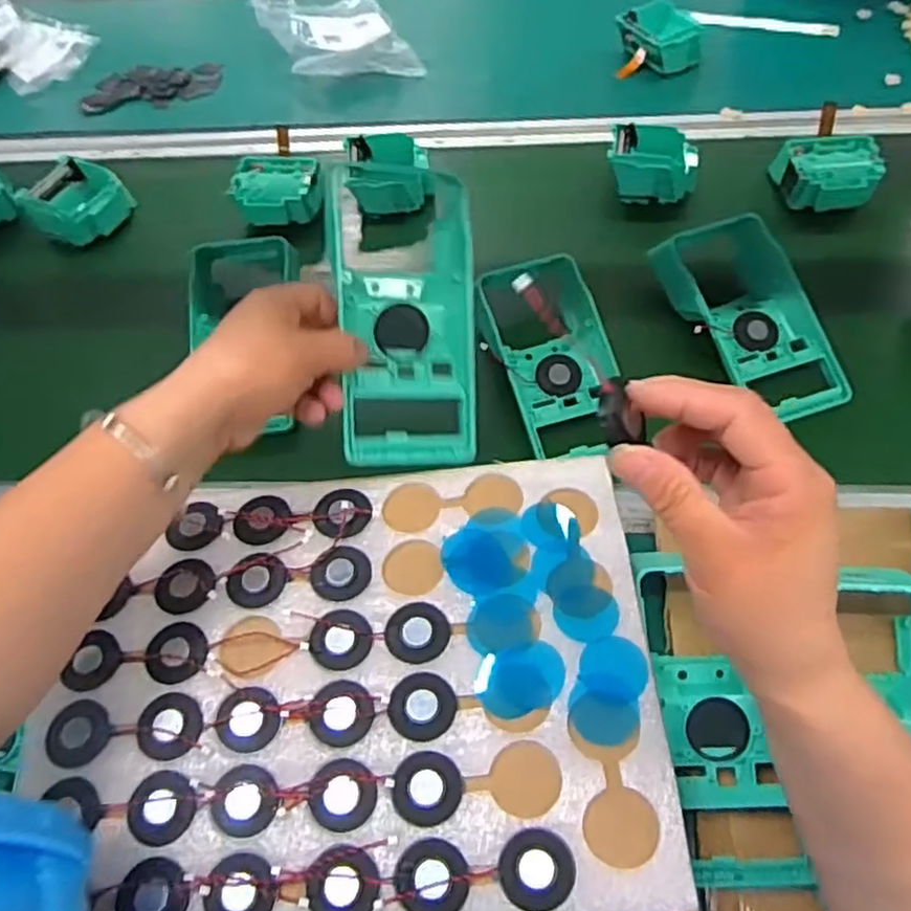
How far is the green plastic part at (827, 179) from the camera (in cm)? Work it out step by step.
Edge pixels: (767, 172), (886, 168)
Actual span ≈ 10.7 cm
Span in pixels = √((886 − 767)² + (172 − 168)²) = 119 px
Focal length ≈ 720 px
Distance = focal length × actual span / span in pixels = 720 × 10.7 / 119 = 64.7 cm
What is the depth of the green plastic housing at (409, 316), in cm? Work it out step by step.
Edge pixels: (396, 165), (407, 468)
Actual span ≈ 18.6 cm
Span in pixels = √((407 − 396)² + (468 − 165)²) = 303 px
Distance = focal length × actual span / span in pixels = 720 × 18.6 / 303 = 44.2 cm
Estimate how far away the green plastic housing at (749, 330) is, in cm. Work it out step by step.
Edge pixels: (701, 226), (798, 421)
Actual span ≈ 16.7 cm
Span in pixels = √((798 − 701)² + (421 − 226)²) = 218 px
Distance = focal length × actual span / span in pixels = 720 × 16.7 / 218 = 55.2 cm
